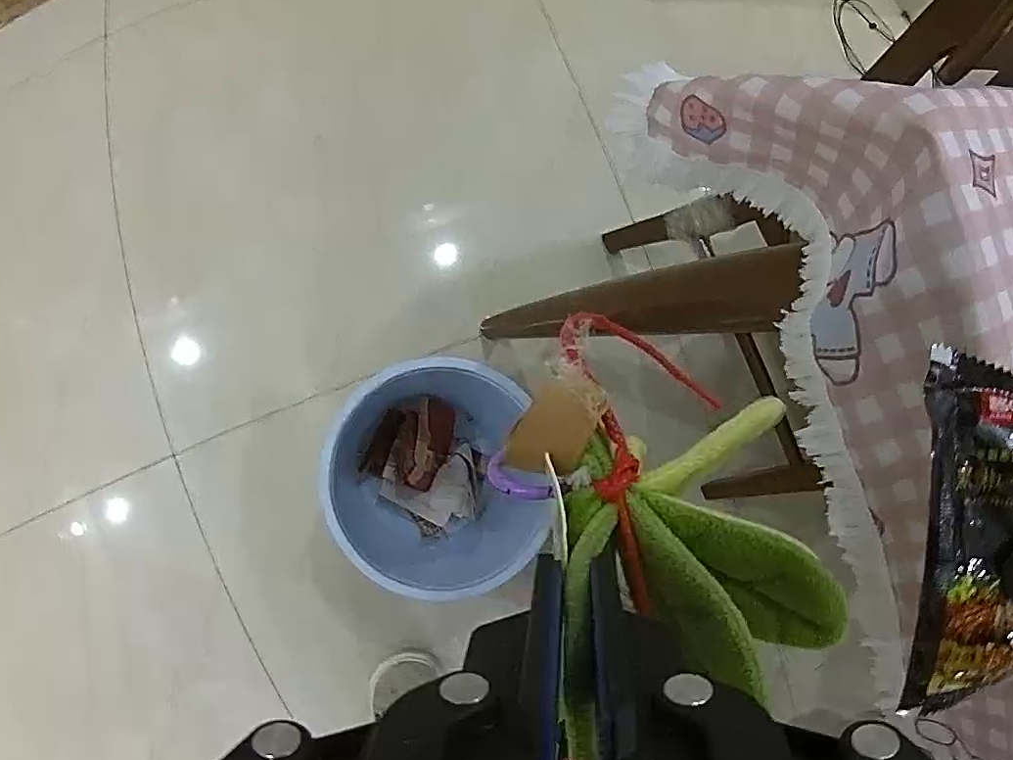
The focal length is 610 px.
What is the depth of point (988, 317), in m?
0.201
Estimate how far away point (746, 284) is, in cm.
39.4
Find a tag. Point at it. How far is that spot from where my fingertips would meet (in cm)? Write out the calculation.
Where the fingertips would meet: pixel (574, 578), depth ≈ 13.1 cm
Tag: pixel (557, 429), depth ≈ 13.9 cm
Ahead = object depth − fingertip depth = 13.9 − 13.1 = 0.8 cm
Right of the fingertips ≈ -0.4 cm
Down from the fingertips ≈ -3.3 cm
Distance = √(ahead² + right² + down²) = √(0.8² + (-0.4)² + (-3.3)²) = 3.4 cm
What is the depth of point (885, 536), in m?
0.285
